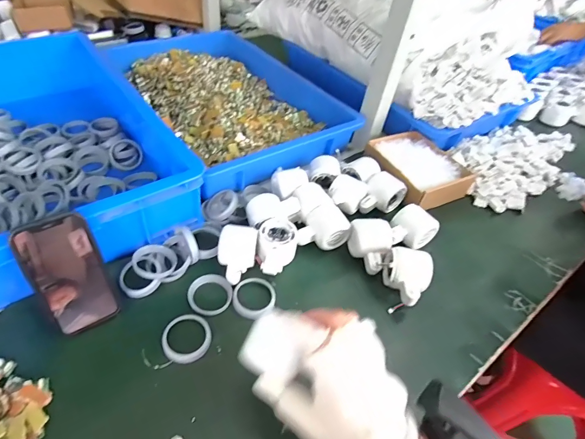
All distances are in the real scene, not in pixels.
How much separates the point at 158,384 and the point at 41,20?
1125mm

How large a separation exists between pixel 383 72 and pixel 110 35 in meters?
0.902

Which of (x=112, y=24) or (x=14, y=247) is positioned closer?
(x=14, y=247)

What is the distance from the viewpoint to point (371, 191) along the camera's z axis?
611mm

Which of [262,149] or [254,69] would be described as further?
[254,69]

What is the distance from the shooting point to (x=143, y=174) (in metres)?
0.615

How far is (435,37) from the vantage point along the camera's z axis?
703 millimetres

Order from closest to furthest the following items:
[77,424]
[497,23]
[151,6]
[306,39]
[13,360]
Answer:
1. [77,424]
2. [13,360]
3. [497,23]
4. [306,39]
5. [151,6]

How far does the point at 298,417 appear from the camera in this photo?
29.7 cm

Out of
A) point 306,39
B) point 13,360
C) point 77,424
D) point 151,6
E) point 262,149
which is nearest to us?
point 77,424

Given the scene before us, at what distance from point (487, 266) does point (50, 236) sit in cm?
62.6

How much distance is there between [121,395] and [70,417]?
50mm

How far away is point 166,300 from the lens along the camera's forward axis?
0.456m

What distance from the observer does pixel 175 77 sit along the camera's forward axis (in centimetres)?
78.7

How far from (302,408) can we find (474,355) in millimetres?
279

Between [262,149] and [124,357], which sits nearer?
[124,357]

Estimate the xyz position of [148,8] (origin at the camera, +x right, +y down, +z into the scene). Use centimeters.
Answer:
(-44.9, -65.6, 103.1)

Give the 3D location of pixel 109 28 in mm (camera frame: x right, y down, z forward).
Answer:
(-612, -636, 1095)

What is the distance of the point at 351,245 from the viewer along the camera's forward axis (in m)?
0.549

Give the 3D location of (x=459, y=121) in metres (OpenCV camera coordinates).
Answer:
(0.330, -0.195, 0.715)

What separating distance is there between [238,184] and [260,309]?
243 mm

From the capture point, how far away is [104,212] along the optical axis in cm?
40.2

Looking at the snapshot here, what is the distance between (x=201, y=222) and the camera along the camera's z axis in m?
0.550
